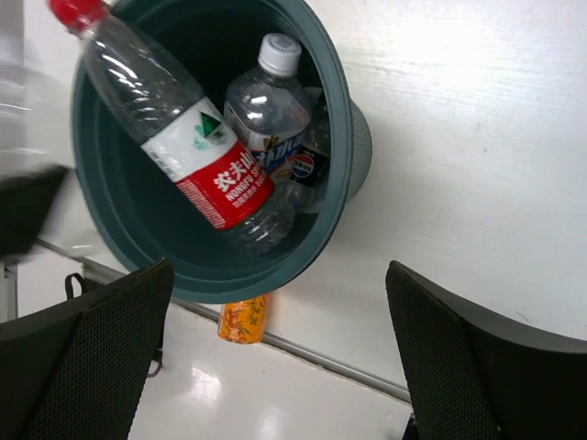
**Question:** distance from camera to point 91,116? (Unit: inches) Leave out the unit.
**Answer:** 11.4

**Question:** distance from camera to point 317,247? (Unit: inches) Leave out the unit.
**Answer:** 8.9

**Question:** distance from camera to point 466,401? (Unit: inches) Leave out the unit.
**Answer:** 3.2

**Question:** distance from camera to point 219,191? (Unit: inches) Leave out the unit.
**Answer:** 10.6

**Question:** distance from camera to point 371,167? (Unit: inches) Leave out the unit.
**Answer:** 17.3

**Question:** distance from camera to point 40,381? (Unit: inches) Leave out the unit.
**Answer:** 2.8

